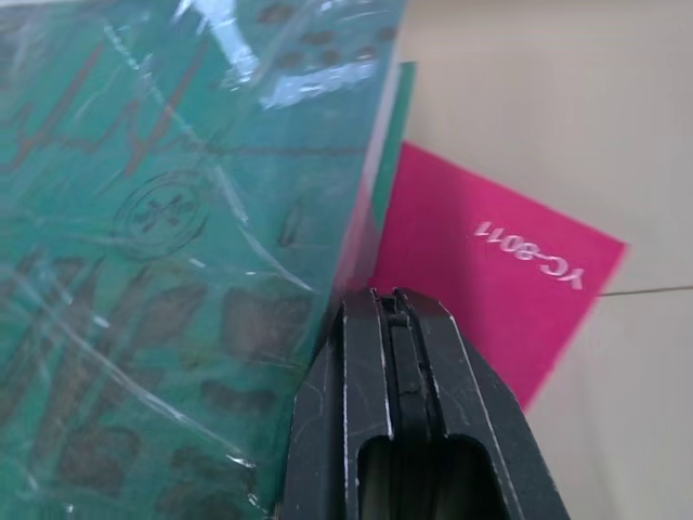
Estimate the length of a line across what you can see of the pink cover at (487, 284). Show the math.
True size ≈ 5.1 cm
Edges: (382, 236), (578, 327)
Apparent size = sqrt((578 - 382)^2 + (327 - 236)^2) = 216 px
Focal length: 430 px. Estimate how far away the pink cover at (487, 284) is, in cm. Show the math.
Distance = focal length * true size / apparent size = 430 * 5.1 / 216 = 10.2 cm
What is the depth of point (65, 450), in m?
0.091
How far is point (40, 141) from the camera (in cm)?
14.0
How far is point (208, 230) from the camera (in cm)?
10.9
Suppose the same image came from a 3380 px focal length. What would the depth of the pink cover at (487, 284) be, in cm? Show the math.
Distance = focal length * true size / apparent size = 3380 * 5.1 / 216 = 79.8 cm
